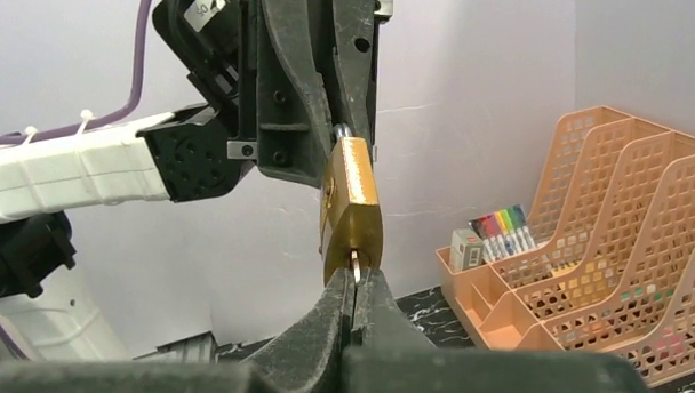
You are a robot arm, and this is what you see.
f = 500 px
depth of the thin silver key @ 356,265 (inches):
5.6
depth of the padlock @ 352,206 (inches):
5.5
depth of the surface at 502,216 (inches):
33.3
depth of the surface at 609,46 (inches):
29.9
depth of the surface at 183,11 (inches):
12.5
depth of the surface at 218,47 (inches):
12.6
